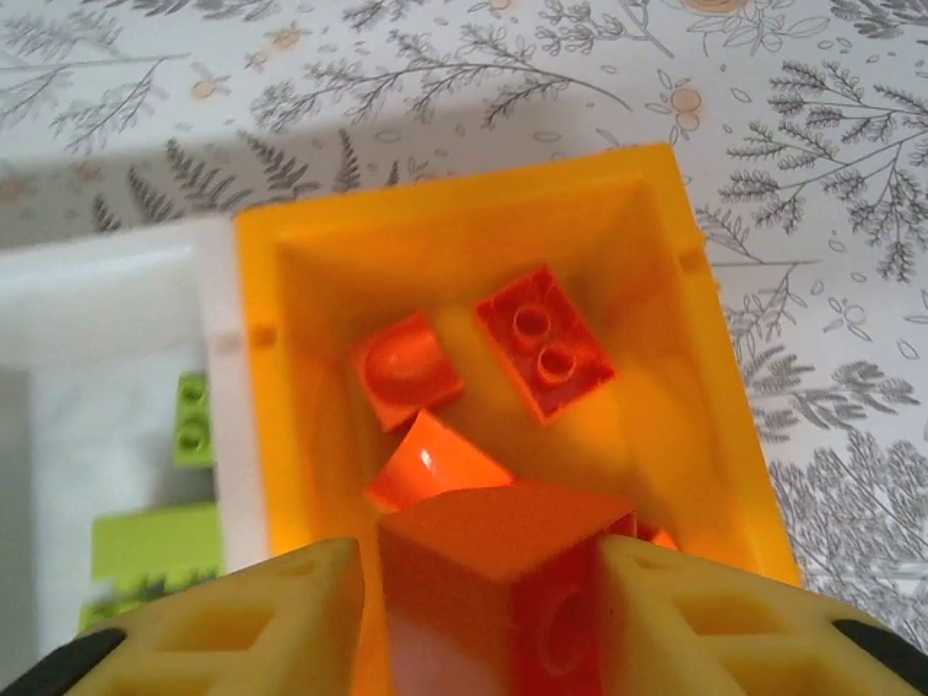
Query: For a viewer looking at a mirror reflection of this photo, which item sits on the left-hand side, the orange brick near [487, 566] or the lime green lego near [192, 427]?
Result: the orange brick
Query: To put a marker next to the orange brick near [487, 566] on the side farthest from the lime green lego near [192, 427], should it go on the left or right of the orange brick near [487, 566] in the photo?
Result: right
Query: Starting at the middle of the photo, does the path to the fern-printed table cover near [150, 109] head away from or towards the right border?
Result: away from
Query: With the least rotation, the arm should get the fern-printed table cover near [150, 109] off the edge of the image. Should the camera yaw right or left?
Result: right
